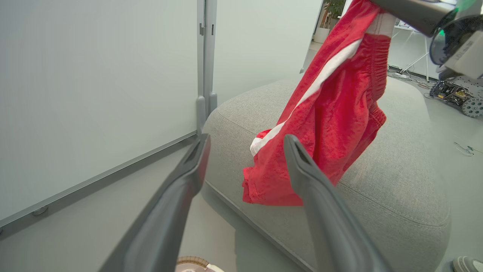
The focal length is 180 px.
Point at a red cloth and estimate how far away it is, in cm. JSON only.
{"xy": [333, 116], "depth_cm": 22.8}
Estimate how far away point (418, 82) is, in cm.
285.4
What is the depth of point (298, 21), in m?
1.106
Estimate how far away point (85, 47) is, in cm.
40.7
